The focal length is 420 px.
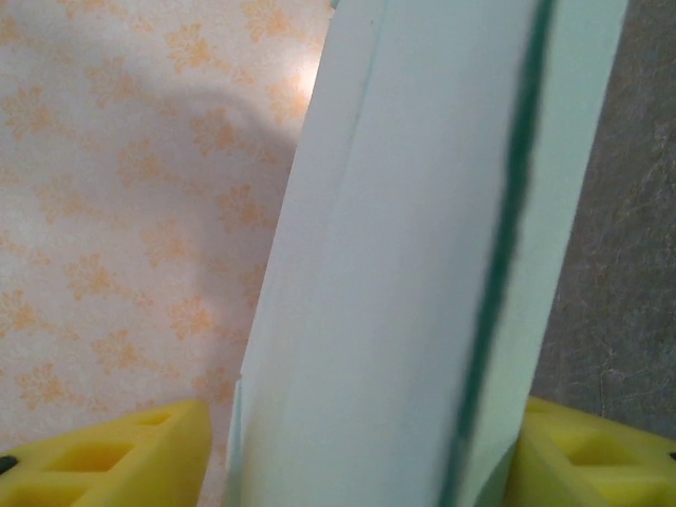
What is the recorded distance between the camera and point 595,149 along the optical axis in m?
0.39

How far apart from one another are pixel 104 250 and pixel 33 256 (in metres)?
0.08

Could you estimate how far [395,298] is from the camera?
6.4 centimetres

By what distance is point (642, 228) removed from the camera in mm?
300

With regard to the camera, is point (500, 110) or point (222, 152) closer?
point (500, 110)

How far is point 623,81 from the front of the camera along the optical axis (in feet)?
1.27

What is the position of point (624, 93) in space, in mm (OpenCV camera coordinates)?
(269, -148, 379)

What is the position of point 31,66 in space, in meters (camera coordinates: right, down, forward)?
(-0.322, -0.201, 0.439)

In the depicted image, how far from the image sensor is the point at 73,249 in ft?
1.55

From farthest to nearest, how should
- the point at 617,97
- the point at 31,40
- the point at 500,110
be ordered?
the point at 31,40 > the point at 617,97 > the point at 500,110

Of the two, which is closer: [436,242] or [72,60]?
[436,242]

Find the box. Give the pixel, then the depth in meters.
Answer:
(412, 264), 0.063 meters

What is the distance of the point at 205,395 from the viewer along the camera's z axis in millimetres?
514

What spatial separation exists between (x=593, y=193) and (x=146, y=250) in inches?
18.32

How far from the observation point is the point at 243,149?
19.08 inches

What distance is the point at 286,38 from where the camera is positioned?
477 millimetres

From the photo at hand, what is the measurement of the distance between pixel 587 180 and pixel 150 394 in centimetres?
53.1

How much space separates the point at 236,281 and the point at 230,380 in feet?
0.41
